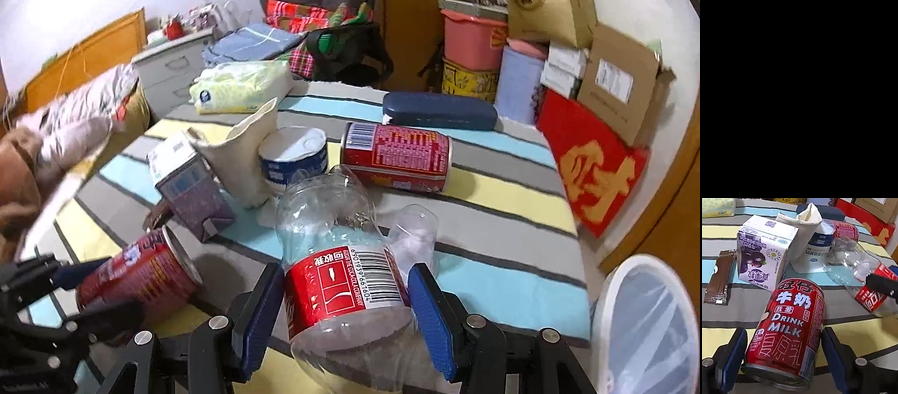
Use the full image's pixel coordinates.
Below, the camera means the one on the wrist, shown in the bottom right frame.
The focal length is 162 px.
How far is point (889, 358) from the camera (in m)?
0.15
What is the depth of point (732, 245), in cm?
22.7
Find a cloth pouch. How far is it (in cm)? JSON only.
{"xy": [802, 227], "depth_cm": 15.5}
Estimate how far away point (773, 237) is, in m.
0.14
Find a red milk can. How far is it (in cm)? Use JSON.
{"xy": [787, 332], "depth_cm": 9.5}
